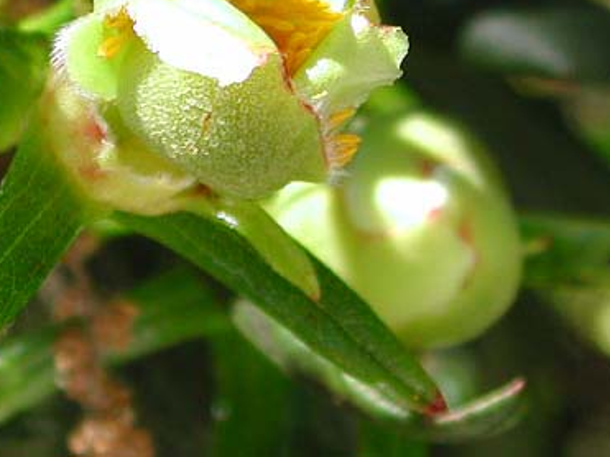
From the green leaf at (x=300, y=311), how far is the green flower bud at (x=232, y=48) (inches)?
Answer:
0.9
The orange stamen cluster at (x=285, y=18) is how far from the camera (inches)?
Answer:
4.8
